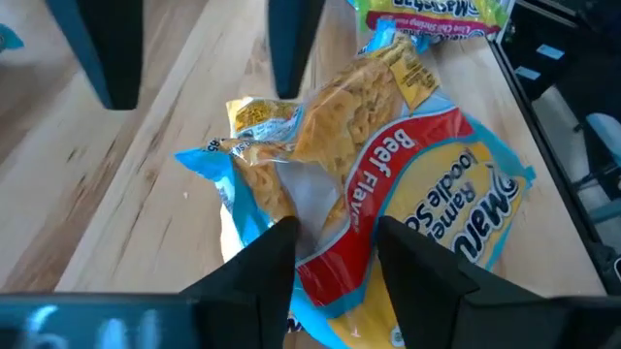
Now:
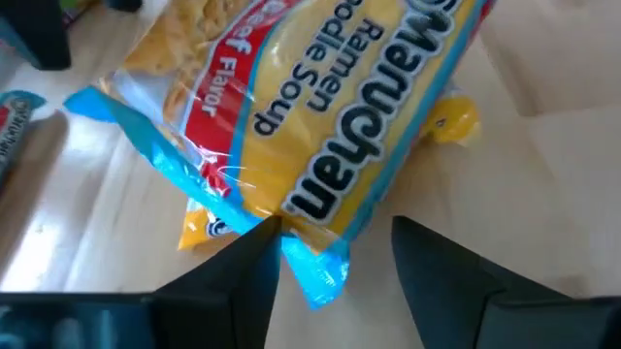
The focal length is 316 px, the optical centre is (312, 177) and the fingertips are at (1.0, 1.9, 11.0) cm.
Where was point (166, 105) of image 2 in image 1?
[334, 209]
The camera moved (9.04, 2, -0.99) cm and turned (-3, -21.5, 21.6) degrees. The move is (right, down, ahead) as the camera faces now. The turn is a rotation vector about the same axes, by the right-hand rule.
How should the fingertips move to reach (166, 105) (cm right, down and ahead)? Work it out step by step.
Match in image 1: (334, 209)
Lens distortion: small
Corrected for the turn = (334, 209) rotated by (3, 21.5, -21.6) degrees = (468, 160)
Disparity in x = 468 − 166 = 302 px
Pixels from centre = 468 − 312 = 156 px
Depth = (focal length × move right − pixels from centre × move ahead) / disparity = (316 × 9.04 − 156 × (-0.99)) / 302 = (2856.64 − (-154.44)) / 302 = 3011.08 / 302 = 10.0 cm
Right of the camera = (x − centre x) × depth / focal length = (166 − 312) × 10.0 / 316 = -4.6 cm
Down from the camera = (y − centre y) × depth / focal length = (105 − 177) × 10.0 / 316 = -2.3 cm
From the fingertips = (right, down, depth) − fingertips = (-4.6, -2.3, 10.0) − (1.0, 1.9, 11.0) = (-5.6, -4.2, -1.0) cm
Between the fingers? no
